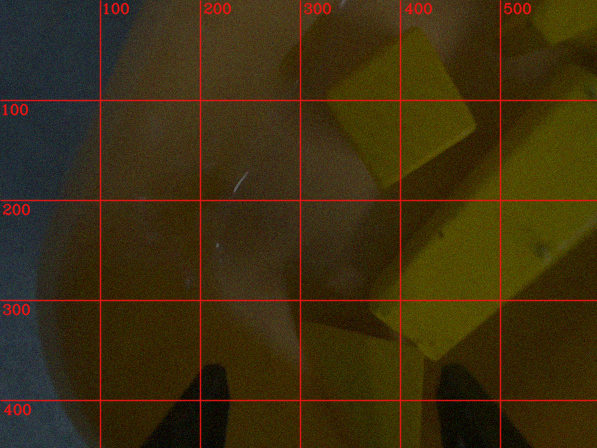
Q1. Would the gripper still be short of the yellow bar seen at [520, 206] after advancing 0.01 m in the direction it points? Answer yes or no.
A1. yes

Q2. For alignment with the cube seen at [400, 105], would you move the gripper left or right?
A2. Right, I think.

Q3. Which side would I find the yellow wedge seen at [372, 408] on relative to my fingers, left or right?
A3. Right!

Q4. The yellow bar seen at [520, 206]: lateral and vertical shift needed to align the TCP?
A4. Move the gripper 0.053 m to the right and 0.034 m up.

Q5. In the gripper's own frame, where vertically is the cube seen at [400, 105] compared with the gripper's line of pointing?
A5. Shift 0.059 m up to line up.

